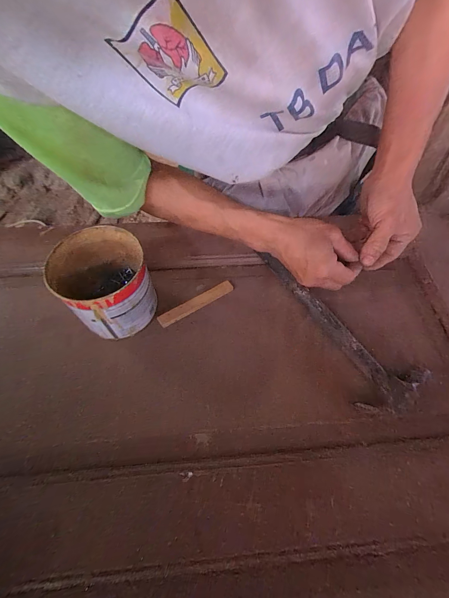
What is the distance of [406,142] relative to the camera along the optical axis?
317 mm

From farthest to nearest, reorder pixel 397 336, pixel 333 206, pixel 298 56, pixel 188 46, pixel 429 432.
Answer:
pixel 333 206 > pixel 397 336 > pixel 429 432 > pixel 298 56 > pixel 188 46

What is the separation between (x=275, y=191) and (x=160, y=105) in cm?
20.5

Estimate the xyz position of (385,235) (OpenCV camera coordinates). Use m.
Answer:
(0.197, -0.077, 0.332)

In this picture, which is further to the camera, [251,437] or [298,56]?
[251,437]

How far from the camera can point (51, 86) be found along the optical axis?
189 millimetres

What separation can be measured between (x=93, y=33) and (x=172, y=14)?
0.05 metres

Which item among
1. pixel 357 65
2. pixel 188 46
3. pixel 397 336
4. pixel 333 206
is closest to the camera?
pixel 188 46

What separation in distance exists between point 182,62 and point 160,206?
18.7 cm

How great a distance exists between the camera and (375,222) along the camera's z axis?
1.114ft

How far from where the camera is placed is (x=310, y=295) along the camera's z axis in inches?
14.84

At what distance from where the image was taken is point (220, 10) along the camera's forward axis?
7.44 inches

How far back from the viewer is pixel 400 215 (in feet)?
1.07

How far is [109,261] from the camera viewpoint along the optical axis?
0.37 metres

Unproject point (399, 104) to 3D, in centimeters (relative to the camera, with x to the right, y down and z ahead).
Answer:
(20.3, -22.5, 31.3)

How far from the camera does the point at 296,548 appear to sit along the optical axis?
27.1cm

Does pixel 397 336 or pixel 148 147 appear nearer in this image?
pixel 148 147

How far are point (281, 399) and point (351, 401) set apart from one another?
8.5 centimetres

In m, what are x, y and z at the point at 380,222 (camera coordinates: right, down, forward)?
(0.192, -0.095, 0.334)

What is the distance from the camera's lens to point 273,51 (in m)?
0.23

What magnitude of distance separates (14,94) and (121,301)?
18.8cm

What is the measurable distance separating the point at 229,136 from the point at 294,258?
0.15 meters
